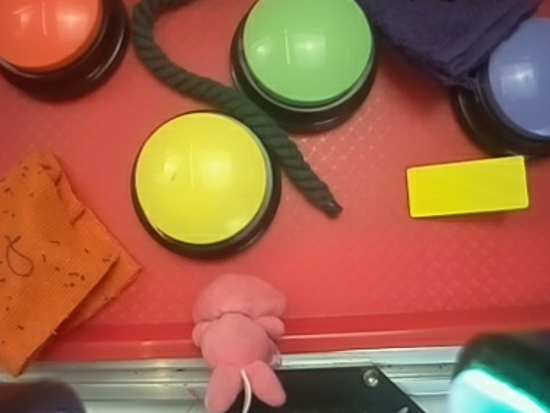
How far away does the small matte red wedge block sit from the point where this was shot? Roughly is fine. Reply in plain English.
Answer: I can't spot any small matte red wedge block.
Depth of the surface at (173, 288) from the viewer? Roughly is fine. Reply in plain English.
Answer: Close to 11 inches.
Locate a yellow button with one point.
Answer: (205, 176)
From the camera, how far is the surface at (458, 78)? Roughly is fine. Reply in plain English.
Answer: 10 inches, roughly.
